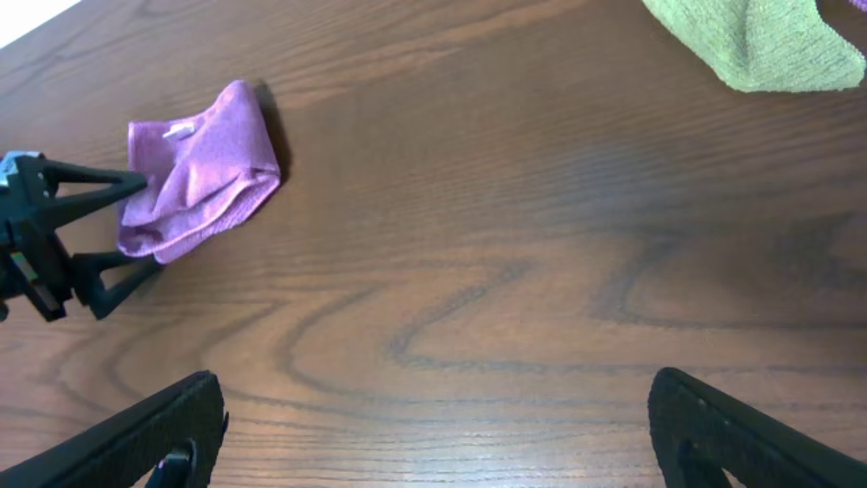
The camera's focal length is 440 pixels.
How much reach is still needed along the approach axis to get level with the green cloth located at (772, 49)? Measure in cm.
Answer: In the gripper's forward direction, the gap from the tips to the green cloth located at (772, 49) measures 17.9 centimetres.
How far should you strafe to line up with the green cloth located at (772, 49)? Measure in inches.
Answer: With respect to the gripper tips, the lateral displacement of the green cloth located at (772, 49) is 7.0 inches to the right.
